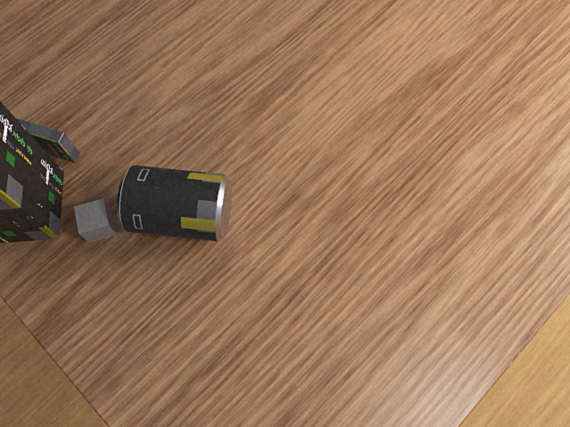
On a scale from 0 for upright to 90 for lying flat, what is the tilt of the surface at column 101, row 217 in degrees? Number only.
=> 89
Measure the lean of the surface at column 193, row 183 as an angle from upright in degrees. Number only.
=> 73
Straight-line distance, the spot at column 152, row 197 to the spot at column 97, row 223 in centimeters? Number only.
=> 8.1
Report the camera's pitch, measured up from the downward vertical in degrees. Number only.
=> 21
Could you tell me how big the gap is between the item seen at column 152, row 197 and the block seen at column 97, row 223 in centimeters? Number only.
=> 1.6
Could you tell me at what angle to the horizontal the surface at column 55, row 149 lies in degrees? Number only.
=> 90
